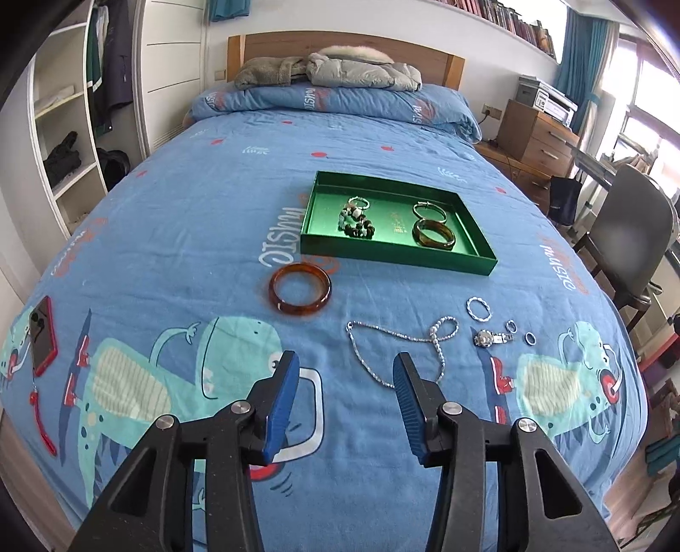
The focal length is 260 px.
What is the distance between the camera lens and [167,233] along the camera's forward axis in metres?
0.369

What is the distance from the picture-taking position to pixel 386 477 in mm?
195

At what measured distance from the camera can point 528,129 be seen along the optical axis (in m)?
1.189

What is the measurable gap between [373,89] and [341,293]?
4.061 ft

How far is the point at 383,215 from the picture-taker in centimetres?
45.0

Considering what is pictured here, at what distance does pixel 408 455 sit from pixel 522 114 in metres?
2.074

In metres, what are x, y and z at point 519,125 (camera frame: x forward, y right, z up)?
(1.277, 1.228, 1.163)

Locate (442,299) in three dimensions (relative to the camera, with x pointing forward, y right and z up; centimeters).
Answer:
(33.3, 12.8, -1.4)

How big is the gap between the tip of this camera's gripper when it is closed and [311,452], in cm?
14.3

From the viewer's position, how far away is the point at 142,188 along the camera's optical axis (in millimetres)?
485

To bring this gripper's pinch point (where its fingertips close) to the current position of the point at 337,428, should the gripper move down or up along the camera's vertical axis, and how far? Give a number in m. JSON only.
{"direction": "down", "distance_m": 0.098}

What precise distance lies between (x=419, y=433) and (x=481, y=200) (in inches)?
26.71

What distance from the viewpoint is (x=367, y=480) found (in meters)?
0.193

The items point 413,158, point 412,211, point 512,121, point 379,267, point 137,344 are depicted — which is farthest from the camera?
point 512,121

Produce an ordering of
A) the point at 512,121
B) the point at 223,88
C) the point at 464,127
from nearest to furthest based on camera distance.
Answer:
the point at 223,88 < the point at 464,127 < the point at 512,121

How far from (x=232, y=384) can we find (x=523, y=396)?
0.341 meters

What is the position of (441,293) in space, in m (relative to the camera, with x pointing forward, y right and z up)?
(0.341, 0.130, -0.005)

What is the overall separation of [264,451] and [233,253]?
0.333 m

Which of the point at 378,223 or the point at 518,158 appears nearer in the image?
the point at 378,223

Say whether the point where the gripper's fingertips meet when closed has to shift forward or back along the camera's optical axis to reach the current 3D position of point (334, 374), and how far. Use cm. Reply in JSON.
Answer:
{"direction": "forward", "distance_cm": 12.9}

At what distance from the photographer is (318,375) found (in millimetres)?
257

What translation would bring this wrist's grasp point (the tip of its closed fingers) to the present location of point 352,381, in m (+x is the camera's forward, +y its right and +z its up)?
(0.126, 0.007, -0.059)

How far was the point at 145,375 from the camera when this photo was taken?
0.221 meters

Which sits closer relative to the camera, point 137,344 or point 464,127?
point 137,344

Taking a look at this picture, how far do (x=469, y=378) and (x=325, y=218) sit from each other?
1.061 ft

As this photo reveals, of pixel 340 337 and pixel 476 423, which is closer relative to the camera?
pixel 476 423

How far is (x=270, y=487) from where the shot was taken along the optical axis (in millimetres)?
179
